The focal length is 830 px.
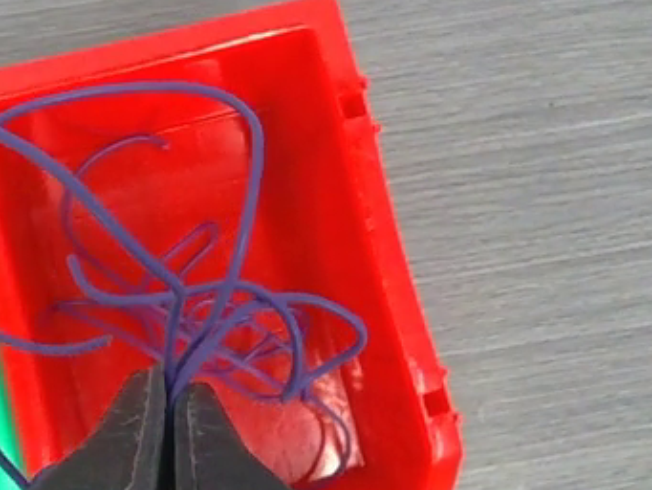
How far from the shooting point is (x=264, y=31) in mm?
247

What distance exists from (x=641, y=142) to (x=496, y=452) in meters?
0.137

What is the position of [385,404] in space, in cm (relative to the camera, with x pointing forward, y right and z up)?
(26.8, 1.8, -5.1)

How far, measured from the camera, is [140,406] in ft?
0.400

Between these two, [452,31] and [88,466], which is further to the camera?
[452,31]

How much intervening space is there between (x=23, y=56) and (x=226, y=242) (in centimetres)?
10.6

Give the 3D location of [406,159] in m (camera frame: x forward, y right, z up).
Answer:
(0.335, 0.029, 0.033)

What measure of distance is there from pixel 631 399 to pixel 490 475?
64mm

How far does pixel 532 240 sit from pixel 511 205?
16 millimetres

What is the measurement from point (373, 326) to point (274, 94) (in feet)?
0.269

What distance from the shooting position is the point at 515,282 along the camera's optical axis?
0.338m

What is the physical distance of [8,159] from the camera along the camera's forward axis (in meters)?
0.260

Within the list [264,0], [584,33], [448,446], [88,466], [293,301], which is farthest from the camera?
[584,33]

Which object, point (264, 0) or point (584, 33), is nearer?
point (264, 0)

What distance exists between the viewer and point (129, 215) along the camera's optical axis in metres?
0.303

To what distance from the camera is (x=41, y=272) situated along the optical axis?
0.927ft

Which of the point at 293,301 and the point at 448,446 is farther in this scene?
the point at 293,301

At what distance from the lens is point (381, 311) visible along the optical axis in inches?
9.83

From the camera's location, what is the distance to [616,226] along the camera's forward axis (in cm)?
35.0

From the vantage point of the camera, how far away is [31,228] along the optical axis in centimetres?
28.2

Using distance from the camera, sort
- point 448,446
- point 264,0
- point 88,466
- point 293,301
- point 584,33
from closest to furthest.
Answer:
point 88,466 < point 448,446 < point 293,301 < point 264,0 < point 584,33

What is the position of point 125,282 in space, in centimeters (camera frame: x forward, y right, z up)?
(29.9, -7.5, -1.4)

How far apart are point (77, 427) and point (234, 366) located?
0.061 m
